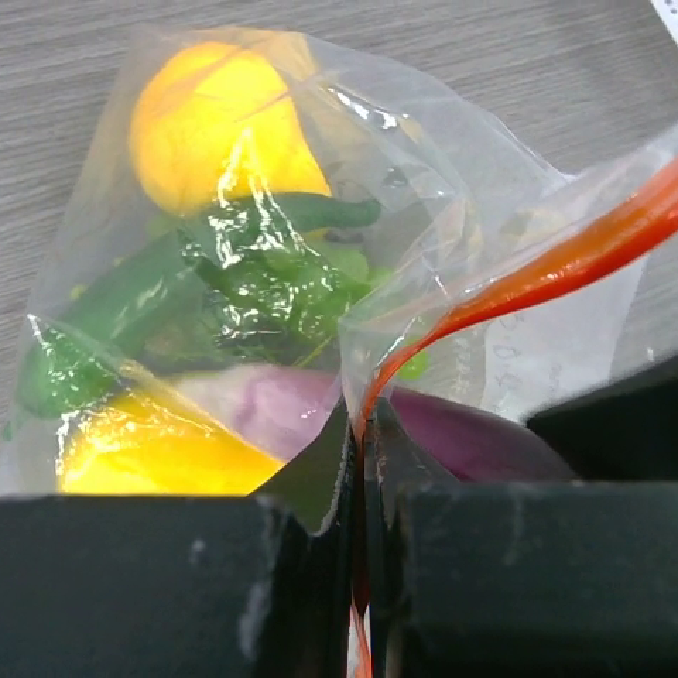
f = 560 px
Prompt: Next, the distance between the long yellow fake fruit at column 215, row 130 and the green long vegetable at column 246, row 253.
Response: 5.6 cm.

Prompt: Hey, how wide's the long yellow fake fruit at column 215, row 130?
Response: 7.6 cm.

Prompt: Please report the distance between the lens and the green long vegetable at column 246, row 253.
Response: 26.1 cm.

